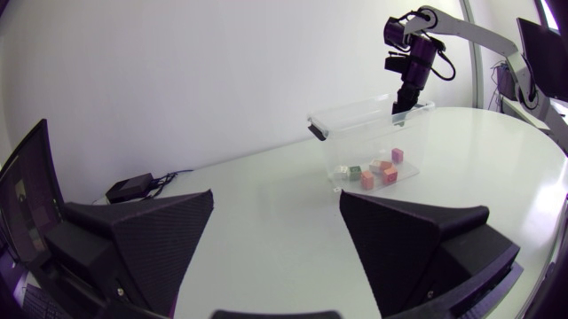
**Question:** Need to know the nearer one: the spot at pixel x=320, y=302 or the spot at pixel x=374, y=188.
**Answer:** spot at pixel x=320, y=302

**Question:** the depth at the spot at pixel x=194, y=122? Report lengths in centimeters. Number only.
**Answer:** 75.1

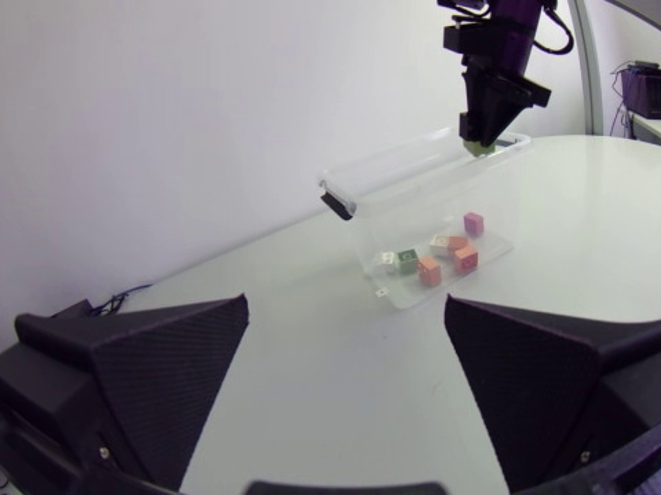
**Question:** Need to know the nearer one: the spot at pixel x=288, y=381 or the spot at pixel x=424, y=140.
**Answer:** spot at pixel x=288, y=381

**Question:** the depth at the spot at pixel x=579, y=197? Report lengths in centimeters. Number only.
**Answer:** 49.0

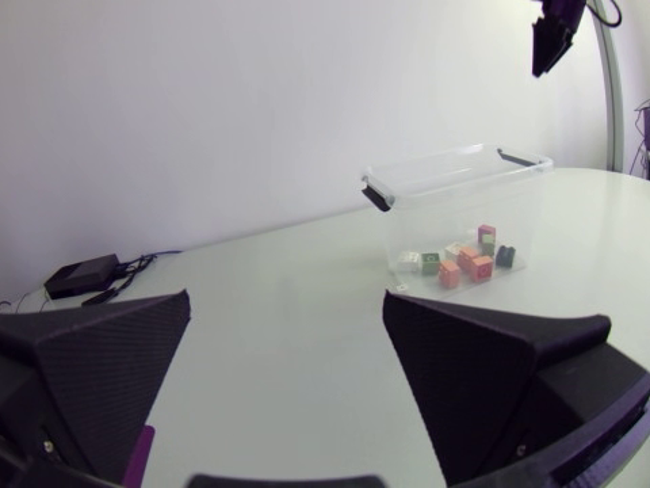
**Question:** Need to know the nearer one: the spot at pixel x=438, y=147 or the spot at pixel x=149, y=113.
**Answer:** spot at pixel x=149, y=113

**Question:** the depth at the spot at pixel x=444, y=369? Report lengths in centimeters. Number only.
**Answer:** 7.2

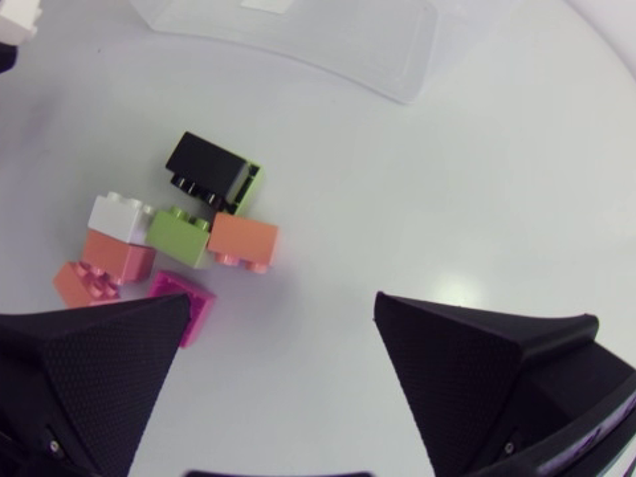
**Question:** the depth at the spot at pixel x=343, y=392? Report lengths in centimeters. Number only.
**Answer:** 16.4

